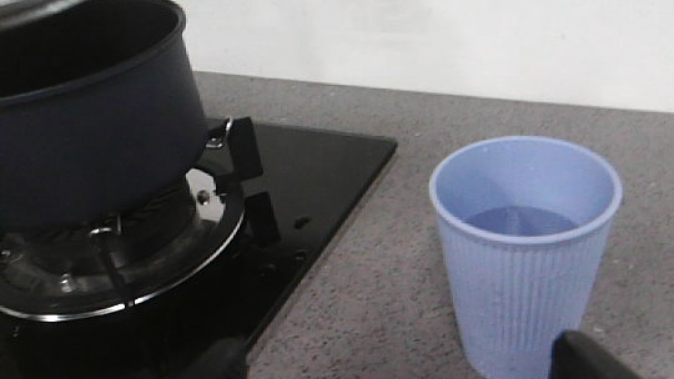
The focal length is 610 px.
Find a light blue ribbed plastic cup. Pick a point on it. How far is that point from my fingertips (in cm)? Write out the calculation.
Where the fingertips would meet: pixel (407, 378), depth: about 11.7 cm
Light blue ribbed plastic cup: pixel (544, 195), depth: about 30.8 cm
Ahead = object depth - fingertip depth = 30.8 - 11.7 = 19.1 cm
Right of the fingertips: about 7.0 cm
Down from the fingertips: about -4.1 cm
Total distance = sqrt(ahead^2 + right^2 + down^2) = sqrt(19.1^2 + 7.0^2 + (-4.1)^2) = 20.8 cm
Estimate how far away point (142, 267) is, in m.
0.383
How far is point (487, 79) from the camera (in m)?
0.569
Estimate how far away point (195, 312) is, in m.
0.366
